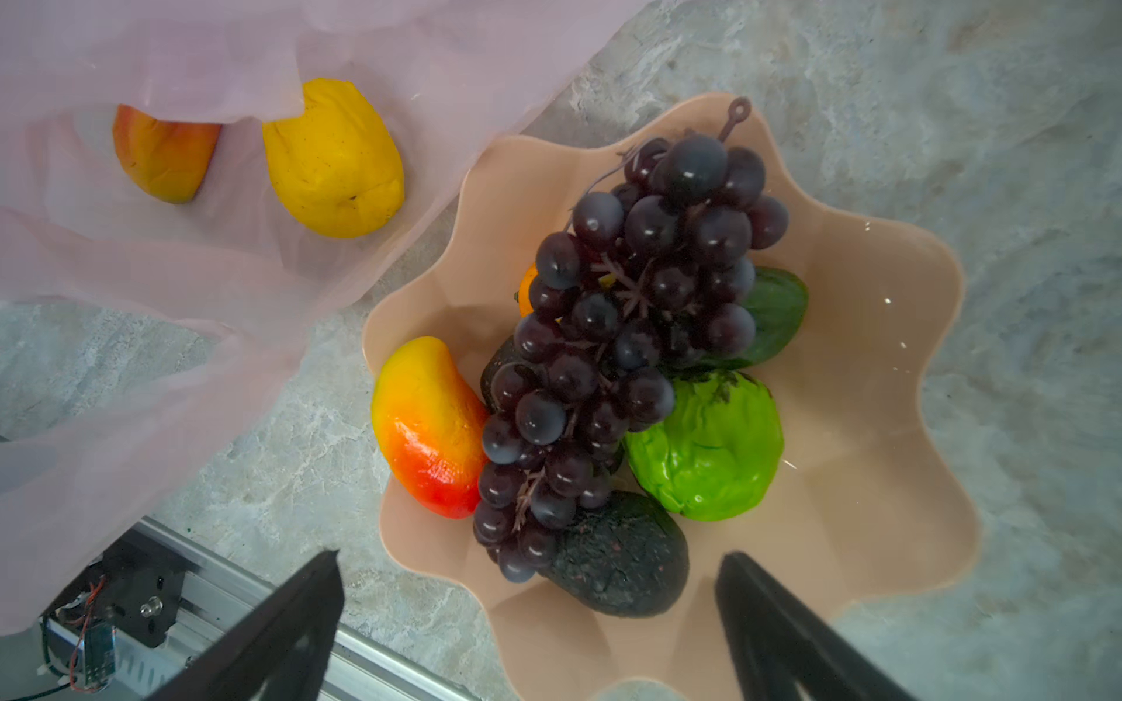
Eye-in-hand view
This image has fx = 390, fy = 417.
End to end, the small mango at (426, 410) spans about 7 centimeters.
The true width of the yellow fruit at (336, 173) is 7 centimeters.
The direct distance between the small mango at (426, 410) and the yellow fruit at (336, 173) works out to 13 centimeters.
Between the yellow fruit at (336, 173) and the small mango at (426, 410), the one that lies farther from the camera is the yellow fruit.
